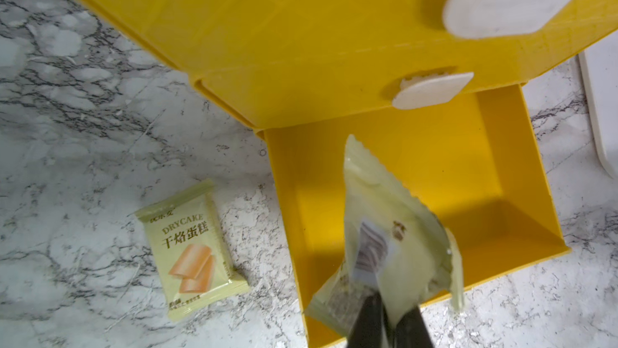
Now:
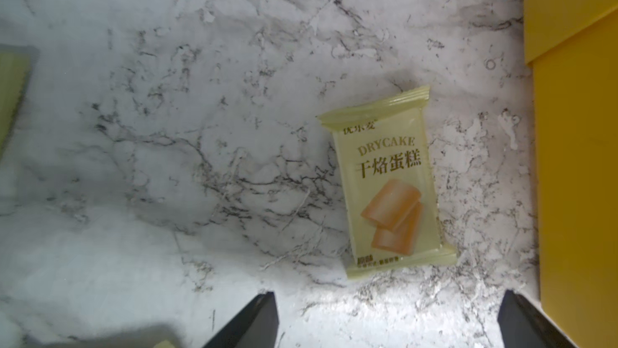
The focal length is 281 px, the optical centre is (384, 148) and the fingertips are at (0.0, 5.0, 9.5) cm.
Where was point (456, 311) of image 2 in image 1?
[260, 323]
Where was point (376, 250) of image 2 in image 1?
[183, 294]
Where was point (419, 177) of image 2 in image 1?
[209, 238]
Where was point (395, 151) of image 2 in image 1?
[190, 225]
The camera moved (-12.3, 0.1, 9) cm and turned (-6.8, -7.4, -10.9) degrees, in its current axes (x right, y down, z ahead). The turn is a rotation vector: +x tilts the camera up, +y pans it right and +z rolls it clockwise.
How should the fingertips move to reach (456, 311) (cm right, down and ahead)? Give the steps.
In image 1: (260, 323)
Lens distortion: small
Corrected for the turn = (260, 323) rotated by (6.8, 7.4, 10.9) degrees = (283, 253)
Parallax in x = 283 - 456 = -173 px
Pixels from centre = 283 - 384 = -101 px
Depth = (focal length * move right - pixels from centre * move ahead) / parallax = (281 * (-12.3) - (-101) * 9) / (-173) = (-3456.3 - (-909)) / (-173) = -2547.3 / (-173) = 14.7 cm
Right of the camera: about 3.8 cm
Down from the camera: about 8.0 cm
Offset = (right, down, depth) - fingertips = (3.8, 8.0, 14.7) - (0.0, 5.0, 9.5) = (3.8, 3.0, 5.2) cm
Is that point where the fingertips would close? no
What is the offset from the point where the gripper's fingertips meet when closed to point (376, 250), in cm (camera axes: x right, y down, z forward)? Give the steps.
In image 1: (183, 294)
Lens distortion: small
Corrected for the turn = (183, 294) rotated by (6.8, 7.4, 10.9) degrees = (223, 213)
Parallax in x = 223 - 376 = -153 px
Pixels from centre = 223 - 384 = -161 px
Depth = (focal length * move right - pixels from centre * move ahead) / parallax = (281 * (-12.3) - (-161) * 9) / (-153) = (-3456.3 - (-1449)) / (-153) = -2007.3 / (-153) = 13.1 cm
Right of the camera: about -0.4 cm
Down from the camera: about 4.5 cm
Offset = (right, down, depth) - fingertips = (-0.4, 4.5, 13.1) - (0.0, 5.0, 9.5) = (-0.4, -0.5, 3.6) cm
Is that point where the fingertips would close? no
